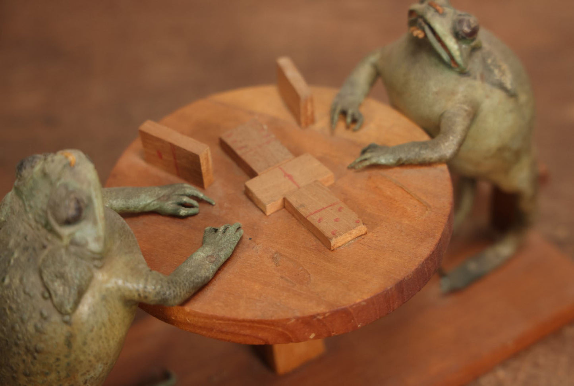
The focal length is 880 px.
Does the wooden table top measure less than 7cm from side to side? no
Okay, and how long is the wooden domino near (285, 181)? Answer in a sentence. From one end to the other, the wooden domino near (285, 181) is roughly 2.5cm.
